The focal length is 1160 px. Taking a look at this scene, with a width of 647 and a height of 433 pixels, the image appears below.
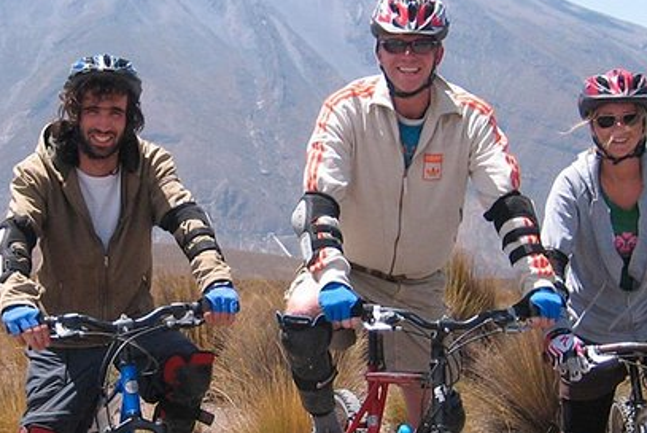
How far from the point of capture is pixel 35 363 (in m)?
4.36

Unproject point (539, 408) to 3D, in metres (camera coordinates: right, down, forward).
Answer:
(1.44, 1.28, 7.85)

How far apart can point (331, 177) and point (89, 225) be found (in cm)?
96

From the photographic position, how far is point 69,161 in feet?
14.7

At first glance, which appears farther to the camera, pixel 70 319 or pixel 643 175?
pixel 643 175

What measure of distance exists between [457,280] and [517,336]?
196 centimetres

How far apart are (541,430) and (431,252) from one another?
3409 mm

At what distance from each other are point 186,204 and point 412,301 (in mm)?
1051

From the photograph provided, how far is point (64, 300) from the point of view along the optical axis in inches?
177

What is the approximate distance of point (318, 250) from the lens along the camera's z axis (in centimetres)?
424

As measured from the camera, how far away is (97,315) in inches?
176

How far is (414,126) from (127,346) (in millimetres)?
1460

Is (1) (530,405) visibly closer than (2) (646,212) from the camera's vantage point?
No

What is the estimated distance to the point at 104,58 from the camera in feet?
14.8

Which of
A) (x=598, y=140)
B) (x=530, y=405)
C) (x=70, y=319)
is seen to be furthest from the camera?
(x=530, y=405)

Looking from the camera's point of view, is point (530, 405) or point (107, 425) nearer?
point (107, 425)

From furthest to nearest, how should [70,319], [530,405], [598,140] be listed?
[530,405], [598,140], [70,319]

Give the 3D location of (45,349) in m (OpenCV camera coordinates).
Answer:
(-1.05, 0.50, 4.34)

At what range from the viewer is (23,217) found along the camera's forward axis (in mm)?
4261

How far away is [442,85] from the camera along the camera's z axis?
4.79 metres

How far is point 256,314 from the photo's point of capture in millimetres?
9626

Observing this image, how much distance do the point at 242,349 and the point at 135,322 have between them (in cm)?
486

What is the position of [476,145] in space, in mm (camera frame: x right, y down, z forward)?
(607, -283, 4667)
